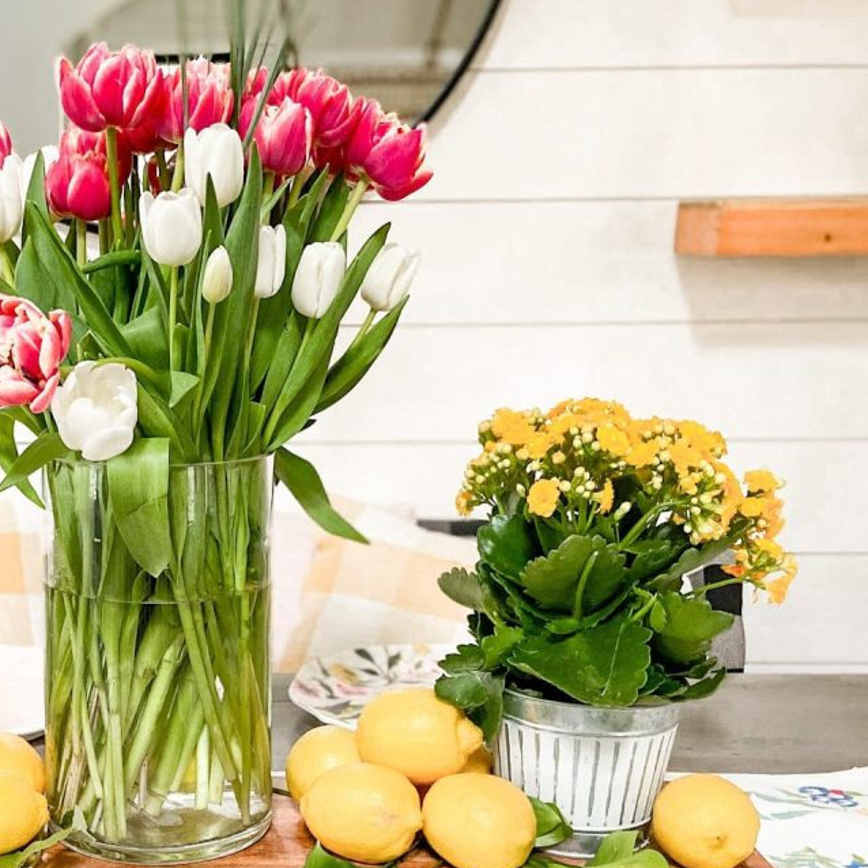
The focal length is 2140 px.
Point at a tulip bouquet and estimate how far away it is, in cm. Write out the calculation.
Pixel: (166, 396)
Opposite edges: (138, 853), (182, 63)
Span in the image = sqrt((182 - 138)^2 + (853 - 63)^2) = 791 px
Actual span ≈ 47.5 cm
Distance from the camera = focal length * actual span / span in the image = 2140 * 47.5 / 791 = 128.5 cm
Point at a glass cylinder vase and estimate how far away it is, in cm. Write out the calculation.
Pixel: (158, 663)
Opposite edges: (158, 863), (169, 470)
Span in the image = sqrt((169 - 158)^2 + (863 - 470)^2) = 393 px
Actual span ≈ 24.4 cm
Distance from the camera = focal length * actual span / span in the image = 2140 * 24.4 / 393 = 132.9 cm
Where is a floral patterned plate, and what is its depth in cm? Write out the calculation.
Pixel: (362, 678)
Opposite edges: (290, 699), (457, 642)
Span in the image = sqrt((457 - 290)^2 + (699 - 642)^2) = 176 px
Actual span ≈ 14.5 cm
Distance from the camera = focal length * actual span / span in the image = 2140 * 14.5 / 176 = 176.3 cm
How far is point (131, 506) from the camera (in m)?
1.27
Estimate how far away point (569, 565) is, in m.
1.28
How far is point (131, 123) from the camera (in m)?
1.24
